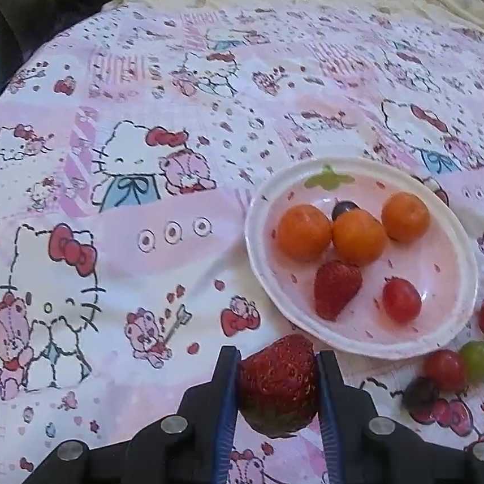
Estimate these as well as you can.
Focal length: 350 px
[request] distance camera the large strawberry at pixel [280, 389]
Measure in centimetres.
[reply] 10.5 cm.
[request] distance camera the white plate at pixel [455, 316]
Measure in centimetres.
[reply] 24.1 cm.
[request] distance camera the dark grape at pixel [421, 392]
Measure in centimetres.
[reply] 21.1 cm.
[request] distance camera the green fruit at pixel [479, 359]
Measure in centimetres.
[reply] 21.9 cm.
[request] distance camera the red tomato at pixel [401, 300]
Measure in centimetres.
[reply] 24.4 cm.
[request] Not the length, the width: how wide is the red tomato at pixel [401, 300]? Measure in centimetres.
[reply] 3.5 cm.
